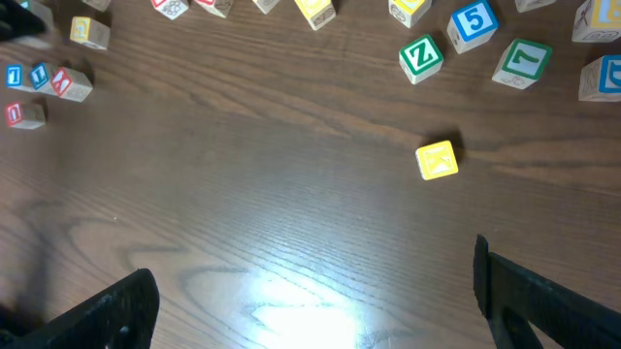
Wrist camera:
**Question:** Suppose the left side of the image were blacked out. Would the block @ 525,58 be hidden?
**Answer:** No.

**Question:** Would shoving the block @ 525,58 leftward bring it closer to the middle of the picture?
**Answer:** Yes.

